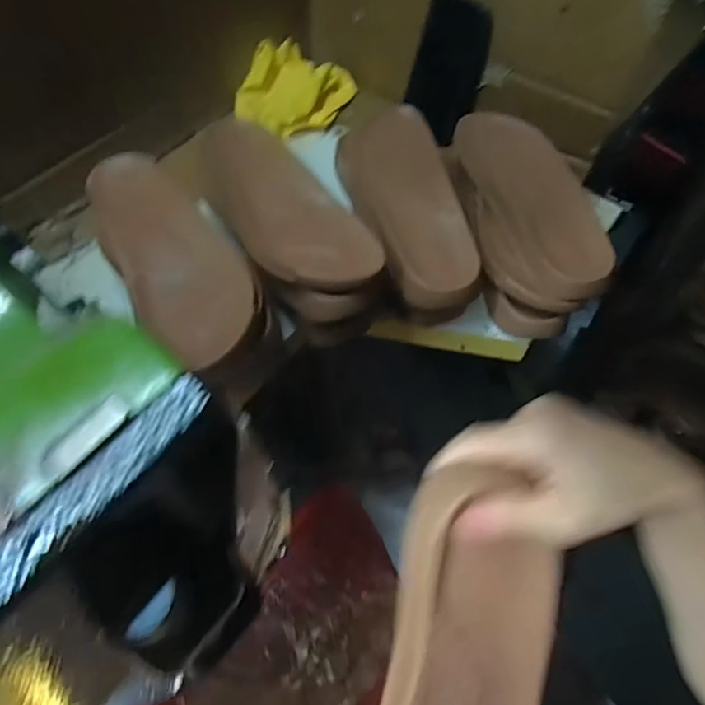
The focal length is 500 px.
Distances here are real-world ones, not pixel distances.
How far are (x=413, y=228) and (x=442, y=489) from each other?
298mm

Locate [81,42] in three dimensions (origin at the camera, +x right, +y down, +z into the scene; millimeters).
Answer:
(-295, -338, 544)

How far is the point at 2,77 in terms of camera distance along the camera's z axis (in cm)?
50.1

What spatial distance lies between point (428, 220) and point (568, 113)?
0.813 ft

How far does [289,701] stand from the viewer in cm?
86.4

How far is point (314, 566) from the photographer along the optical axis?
97.6 cm

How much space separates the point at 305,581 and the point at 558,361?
82.9 centimetres

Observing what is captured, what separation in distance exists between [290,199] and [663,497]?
402 mm

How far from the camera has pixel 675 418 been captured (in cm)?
76.0

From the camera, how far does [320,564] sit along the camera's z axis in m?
0.98

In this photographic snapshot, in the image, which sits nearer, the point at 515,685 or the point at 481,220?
the point at 515,685

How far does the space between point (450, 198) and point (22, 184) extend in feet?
1.55

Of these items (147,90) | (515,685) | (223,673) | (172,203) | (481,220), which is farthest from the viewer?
(223,673)

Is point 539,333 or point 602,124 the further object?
point 602,124

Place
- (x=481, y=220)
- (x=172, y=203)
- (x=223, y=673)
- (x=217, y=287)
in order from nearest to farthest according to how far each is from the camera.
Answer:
(x=217, y=287)
(x=172, y=203)
(x=481, y=220)
(x=223, y=673)

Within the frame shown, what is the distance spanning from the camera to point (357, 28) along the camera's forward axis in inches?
27.58

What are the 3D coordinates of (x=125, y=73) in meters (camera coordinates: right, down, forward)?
(-0.269, -0.330, 0.591)

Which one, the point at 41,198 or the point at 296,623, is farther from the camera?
the point at 296,623

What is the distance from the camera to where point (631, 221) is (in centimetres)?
145.4

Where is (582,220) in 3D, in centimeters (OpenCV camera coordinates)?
(23.5, -13.5, 51.1)

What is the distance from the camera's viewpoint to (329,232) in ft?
1.59

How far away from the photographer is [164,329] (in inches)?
15.65

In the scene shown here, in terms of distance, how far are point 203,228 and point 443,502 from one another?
335 millimetres
